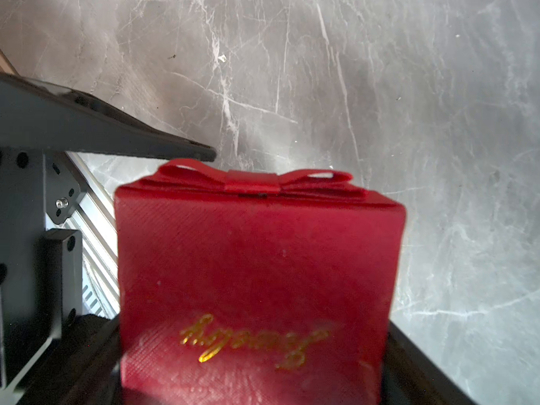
Which half of the photo would you search to find the bow, left or right?
Answer:
left
To put the bow at the image centre by sliding the object itself, should it move right or left?
Answer:
right
